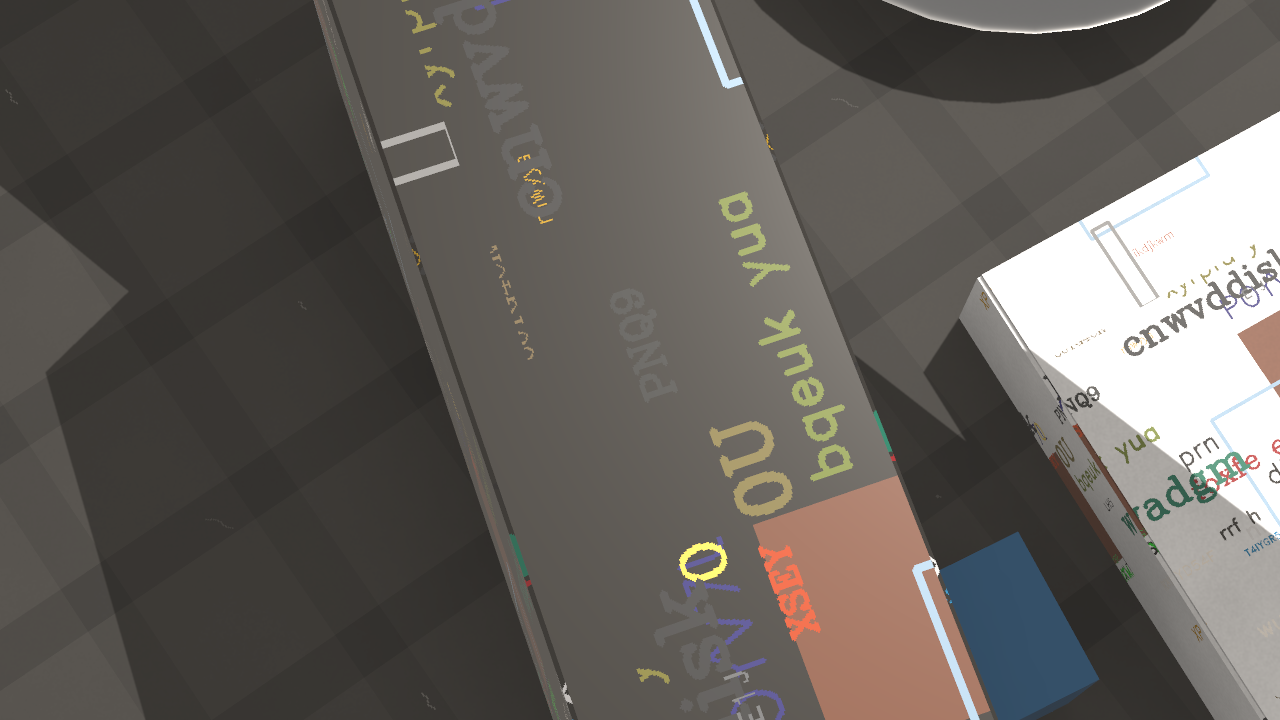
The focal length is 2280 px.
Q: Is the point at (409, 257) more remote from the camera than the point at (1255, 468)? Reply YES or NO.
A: NO.
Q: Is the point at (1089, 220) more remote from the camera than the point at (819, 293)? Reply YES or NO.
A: YES.
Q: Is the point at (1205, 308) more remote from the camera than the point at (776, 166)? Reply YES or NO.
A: YES.
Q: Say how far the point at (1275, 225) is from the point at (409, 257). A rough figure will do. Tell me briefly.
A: They're about 21 centimeters apart.
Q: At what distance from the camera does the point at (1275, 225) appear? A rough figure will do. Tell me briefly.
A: The point at (1275, 225) sits about 51 centimeters away.
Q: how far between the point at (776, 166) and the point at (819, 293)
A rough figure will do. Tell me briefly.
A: The distance is about 2 centimeters.
